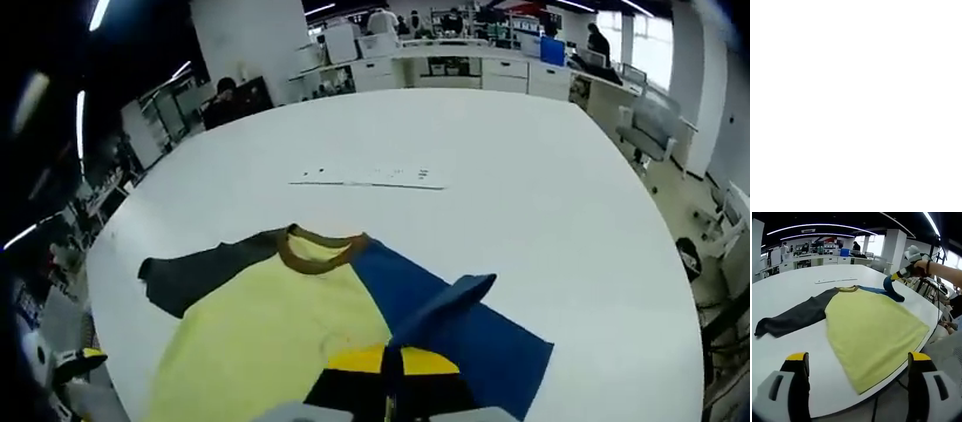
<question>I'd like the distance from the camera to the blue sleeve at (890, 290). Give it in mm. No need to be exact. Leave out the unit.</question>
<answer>442</answer>
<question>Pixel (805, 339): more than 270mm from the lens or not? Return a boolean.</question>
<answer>False</answer>
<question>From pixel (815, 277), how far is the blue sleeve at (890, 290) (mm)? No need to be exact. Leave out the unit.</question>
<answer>508</answer>
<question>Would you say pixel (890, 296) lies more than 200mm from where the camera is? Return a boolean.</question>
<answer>True</answer>
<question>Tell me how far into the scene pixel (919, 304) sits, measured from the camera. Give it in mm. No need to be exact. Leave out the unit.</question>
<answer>482</answer>
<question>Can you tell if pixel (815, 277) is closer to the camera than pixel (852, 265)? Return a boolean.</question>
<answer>True</answer>
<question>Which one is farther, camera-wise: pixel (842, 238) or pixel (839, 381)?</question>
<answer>pixel (842, 238)</answer>
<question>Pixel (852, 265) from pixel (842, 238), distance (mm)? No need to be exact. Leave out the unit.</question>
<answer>6494</answer>
